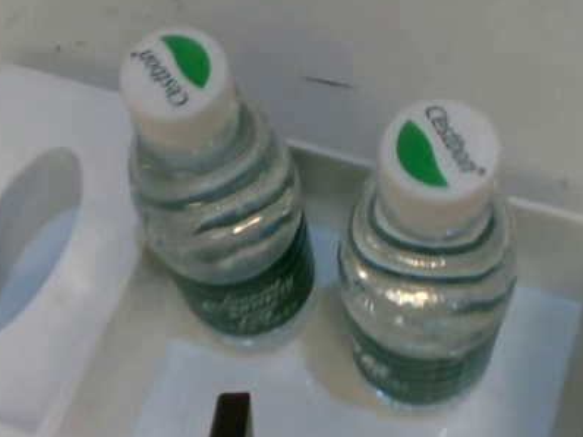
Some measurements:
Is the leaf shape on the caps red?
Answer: No, it's green.
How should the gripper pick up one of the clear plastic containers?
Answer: Grip it gently around the body so the thin plastic doesn't crush, and lift it straight up.
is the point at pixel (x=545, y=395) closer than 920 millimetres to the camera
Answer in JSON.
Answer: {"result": true}
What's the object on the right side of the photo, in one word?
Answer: Bottle
